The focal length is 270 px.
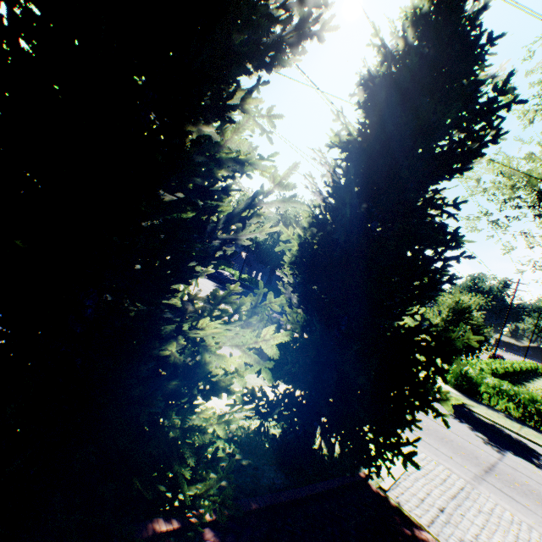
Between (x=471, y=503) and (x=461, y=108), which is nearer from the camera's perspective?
(x=461, y=108)

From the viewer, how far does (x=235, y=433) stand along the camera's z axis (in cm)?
658

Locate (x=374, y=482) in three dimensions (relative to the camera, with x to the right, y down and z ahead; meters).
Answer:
(2.53, 5.15, 6.60)

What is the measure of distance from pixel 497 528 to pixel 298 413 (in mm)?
5439

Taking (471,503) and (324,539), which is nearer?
(324,539)

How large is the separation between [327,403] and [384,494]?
3003mm

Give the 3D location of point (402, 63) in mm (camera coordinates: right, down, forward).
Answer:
(2965, -4662, 6102)

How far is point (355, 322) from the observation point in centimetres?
685

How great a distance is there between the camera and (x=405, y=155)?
219 inches

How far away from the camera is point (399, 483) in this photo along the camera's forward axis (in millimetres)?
6906

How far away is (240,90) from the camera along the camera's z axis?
325cm

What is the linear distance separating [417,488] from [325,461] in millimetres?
2558

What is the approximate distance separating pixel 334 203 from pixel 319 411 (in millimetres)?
5473

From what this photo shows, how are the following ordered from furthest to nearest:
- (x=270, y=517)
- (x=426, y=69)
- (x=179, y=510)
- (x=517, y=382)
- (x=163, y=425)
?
(x=517, y=382) > (x=426, y=69) > (x=270, y=517) > (x=179, y=510) > (x=163, y=425)

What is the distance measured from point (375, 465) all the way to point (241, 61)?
23.0 feet

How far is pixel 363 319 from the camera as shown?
6.47m

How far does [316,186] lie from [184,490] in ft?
23.4

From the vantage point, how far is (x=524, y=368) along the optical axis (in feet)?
131

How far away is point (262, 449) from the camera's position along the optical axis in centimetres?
618

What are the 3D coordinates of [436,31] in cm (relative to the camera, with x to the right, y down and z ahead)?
(344, -498, 564)

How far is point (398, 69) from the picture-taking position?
6.41m

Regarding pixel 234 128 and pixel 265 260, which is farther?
pixel 265 260

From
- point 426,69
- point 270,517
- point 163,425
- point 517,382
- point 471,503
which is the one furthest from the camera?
point 517,382
